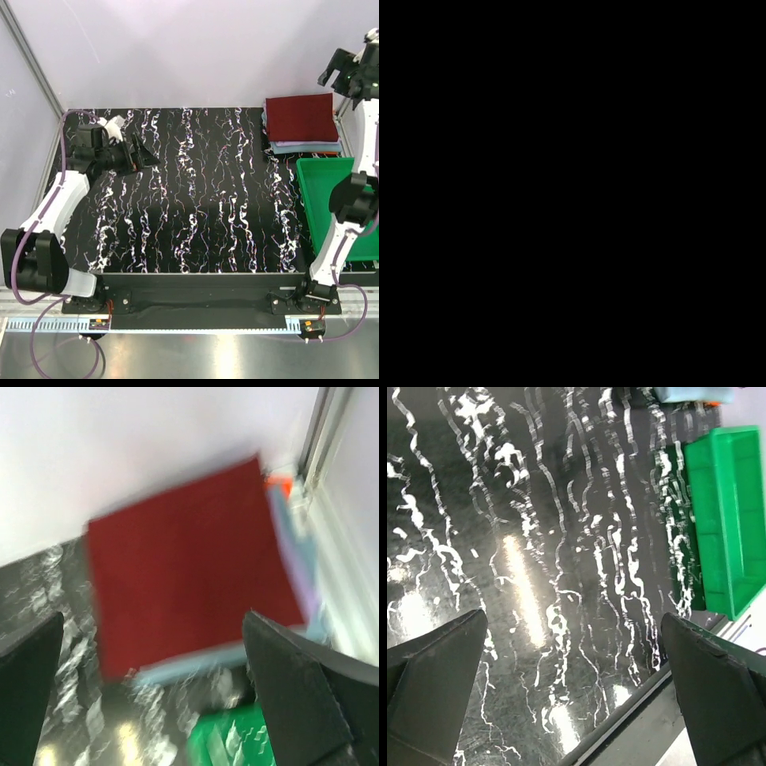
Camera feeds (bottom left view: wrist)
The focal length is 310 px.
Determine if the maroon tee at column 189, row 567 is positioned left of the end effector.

no

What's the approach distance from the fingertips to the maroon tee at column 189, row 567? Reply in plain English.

Depth-wise, along the approach, the maroon tee at column 189, row 567 lies in front of the fingers by 7.4 inches.

